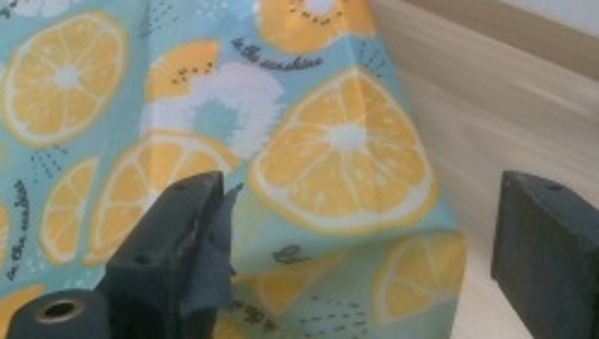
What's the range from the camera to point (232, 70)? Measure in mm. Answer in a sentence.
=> In this image, the depth of point (232, 70) is roughly 156 mm.
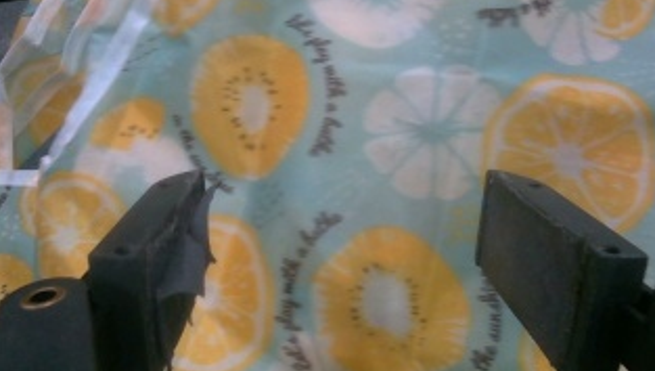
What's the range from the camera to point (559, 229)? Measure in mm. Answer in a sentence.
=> In this image, the depth of point (559, 229) is roughly 79 mm.
